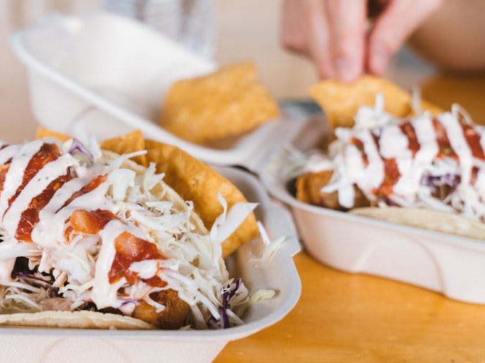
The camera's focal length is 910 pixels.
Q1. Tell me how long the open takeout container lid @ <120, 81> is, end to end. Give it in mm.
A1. It's 156 millimetres long.

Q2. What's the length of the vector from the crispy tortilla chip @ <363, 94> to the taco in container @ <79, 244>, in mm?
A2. Close to 186 millimetres.

